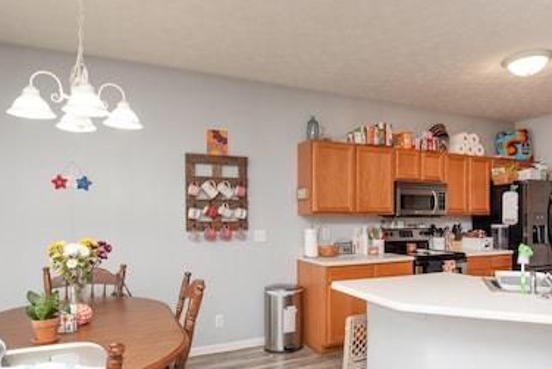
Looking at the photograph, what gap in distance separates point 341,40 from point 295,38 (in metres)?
0.35

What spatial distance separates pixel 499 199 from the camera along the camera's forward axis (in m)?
4.45

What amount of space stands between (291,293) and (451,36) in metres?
2.57

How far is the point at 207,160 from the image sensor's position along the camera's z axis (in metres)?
3.54

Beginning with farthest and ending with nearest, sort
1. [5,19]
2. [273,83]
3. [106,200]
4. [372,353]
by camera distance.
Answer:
[273,83] > [106,200] > [5,19] > [372,353]

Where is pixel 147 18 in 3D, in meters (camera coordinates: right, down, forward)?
(-0.86, -1.11, 2.63)

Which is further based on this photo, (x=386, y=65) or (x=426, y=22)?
(x=386, y=65)

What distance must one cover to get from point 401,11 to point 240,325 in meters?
3.03

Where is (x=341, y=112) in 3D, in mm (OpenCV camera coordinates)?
(766, -802, 4183)

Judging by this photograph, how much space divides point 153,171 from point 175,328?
1.93 metres

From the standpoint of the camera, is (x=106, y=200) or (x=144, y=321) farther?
(x=106, y=200)

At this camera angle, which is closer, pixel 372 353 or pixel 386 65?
pixel 372 353

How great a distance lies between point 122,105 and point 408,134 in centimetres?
318

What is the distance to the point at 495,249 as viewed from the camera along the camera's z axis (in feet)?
14.5

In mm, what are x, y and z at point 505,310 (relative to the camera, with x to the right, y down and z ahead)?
(1020, 562, 1499)

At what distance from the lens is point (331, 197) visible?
12.2 feet

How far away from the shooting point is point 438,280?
2289 millimetres

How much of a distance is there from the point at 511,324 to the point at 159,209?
2.85 m

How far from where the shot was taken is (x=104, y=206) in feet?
10.6

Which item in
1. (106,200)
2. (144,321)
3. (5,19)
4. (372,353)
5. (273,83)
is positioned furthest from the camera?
(273,83)

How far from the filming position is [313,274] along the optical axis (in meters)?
3.52

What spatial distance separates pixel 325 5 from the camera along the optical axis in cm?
239

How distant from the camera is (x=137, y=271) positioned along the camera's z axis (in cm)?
326
